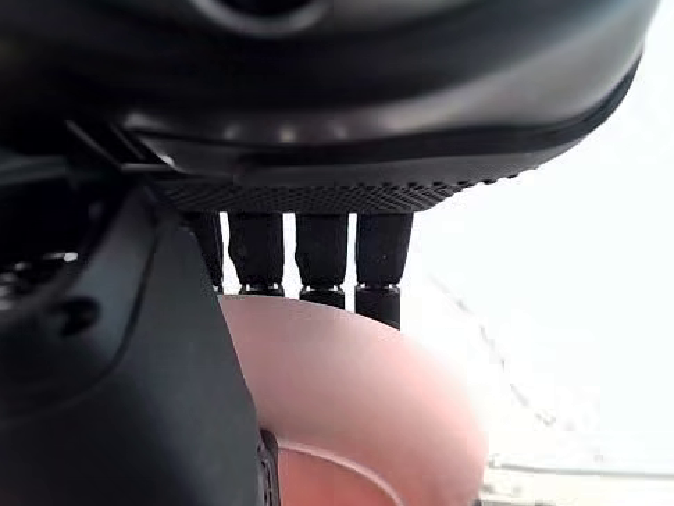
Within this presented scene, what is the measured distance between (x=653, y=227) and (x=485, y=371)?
222mm

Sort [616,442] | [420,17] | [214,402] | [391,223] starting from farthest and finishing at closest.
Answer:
[616,442], [391,223], [214,402], [420,17]

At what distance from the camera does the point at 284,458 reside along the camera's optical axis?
0.379 feet

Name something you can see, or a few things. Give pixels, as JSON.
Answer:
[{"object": "plate", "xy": [368, 441]}]

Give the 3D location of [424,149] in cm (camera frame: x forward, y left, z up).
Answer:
(6.6, -1.4, 1.6)

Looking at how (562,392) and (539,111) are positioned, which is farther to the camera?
(562,392)

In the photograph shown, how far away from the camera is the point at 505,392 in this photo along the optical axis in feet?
1.40

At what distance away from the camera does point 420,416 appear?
0.404 feet

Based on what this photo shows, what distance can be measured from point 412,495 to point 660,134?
0.48 m

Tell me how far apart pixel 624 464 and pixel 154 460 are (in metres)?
0.46

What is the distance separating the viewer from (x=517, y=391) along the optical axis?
424 millimetres

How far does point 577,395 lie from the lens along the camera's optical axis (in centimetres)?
40.9

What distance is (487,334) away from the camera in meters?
0.45

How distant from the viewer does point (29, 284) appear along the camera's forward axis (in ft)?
0.16

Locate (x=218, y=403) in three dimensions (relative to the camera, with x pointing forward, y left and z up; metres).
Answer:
(0.071, 0.020, -0.026)

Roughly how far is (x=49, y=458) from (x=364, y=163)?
59 millimetres

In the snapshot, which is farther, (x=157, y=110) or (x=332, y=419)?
(x=332, y=419)

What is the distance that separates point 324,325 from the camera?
0.12 m
